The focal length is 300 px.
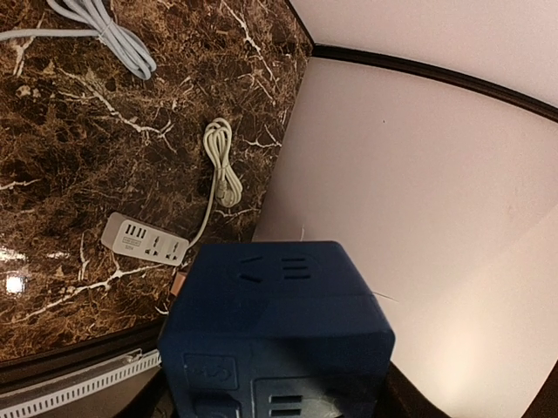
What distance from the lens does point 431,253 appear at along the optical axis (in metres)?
0.67

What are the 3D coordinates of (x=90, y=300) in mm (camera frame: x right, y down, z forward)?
(-263, 132, 367)

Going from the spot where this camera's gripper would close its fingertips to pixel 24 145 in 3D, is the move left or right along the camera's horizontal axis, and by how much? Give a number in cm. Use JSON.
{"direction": "left", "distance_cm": 25.8}

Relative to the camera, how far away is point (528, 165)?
561 millimetres

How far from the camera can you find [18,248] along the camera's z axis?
253mm

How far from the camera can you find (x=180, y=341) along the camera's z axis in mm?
61

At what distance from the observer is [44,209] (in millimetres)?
275

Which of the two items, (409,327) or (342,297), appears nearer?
(342,297)

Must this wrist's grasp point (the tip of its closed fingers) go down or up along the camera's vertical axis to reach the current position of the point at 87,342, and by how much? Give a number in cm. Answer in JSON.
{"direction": "down", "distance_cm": 15.3}

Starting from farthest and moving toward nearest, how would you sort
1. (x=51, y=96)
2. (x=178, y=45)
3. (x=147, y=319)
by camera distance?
1. (x=147, y=319)
2. (x=178, y=45)
3. (x=51, y=96)

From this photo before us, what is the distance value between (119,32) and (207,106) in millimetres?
234

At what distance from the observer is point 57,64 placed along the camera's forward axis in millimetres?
233

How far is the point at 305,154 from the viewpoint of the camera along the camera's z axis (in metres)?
0.81

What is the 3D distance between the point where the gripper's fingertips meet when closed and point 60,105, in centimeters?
32.8

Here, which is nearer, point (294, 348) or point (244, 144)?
point (294, 348)

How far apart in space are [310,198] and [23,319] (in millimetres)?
696

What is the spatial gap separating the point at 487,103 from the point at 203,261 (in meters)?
0.84

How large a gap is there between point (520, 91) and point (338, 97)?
51.6 centimetres

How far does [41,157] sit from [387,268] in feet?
2.42

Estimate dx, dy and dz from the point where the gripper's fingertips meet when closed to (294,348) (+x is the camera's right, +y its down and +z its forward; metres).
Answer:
(0.003, -0.023, -0.031)

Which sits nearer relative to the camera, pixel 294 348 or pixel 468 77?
pixel 294 348

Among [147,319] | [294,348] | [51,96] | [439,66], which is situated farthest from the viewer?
[439,66]

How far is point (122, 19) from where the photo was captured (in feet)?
0.91

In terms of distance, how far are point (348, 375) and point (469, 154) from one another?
0.77 meters

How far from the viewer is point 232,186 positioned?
0.56 m

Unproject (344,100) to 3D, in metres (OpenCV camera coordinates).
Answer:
(0.203, -0.303, 0.775)

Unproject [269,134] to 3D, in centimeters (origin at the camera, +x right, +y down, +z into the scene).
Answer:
(-0.4, -17.6, 68.6)
